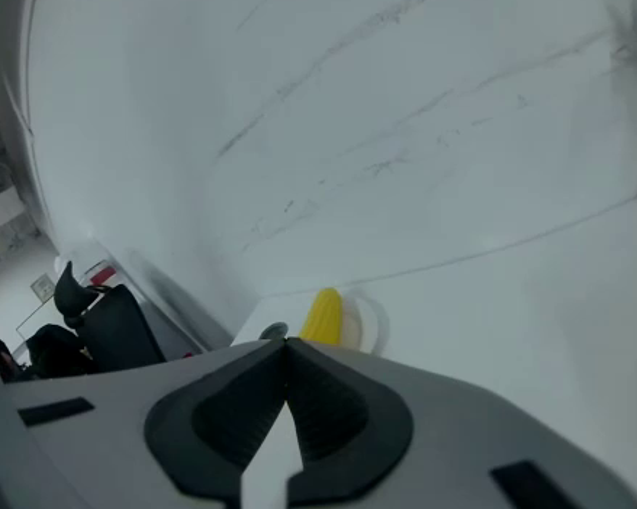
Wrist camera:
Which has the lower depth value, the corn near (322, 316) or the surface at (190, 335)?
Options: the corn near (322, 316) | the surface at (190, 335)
the corn near (322, 316)
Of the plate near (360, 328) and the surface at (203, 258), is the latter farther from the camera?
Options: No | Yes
Yes
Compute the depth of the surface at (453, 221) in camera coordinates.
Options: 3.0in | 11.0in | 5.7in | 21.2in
11.0in
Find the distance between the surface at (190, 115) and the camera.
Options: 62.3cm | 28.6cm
28.6cm
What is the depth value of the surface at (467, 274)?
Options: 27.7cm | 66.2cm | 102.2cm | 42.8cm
27.7cm
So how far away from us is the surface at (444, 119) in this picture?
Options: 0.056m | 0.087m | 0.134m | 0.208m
0.208m
